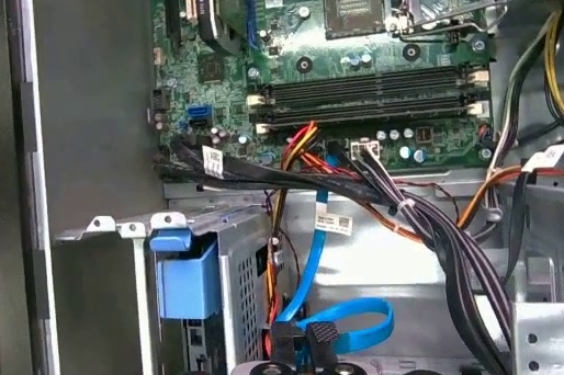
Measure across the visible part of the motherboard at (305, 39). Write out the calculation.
True span ≈ 24.6 cm
Endpoints: (154, 39), (491, 39)
Span in the image = 491 - 154 = 337 px
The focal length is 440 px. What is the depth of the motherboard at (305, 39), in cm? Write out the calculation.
Depth = focal length · true span / span in the image = 440 · 24.6 / 337 = 32.1 cm
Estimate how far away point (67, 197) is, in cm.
21.6
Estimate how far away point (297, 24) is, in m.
0.318
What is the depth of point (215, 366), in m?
0.200
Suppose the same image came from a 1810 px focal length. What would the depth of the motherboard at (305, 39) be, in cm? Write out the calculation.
Depth = focal length · true span / span in the image = 1810 · 24.6 / 337 = 132.1 cm
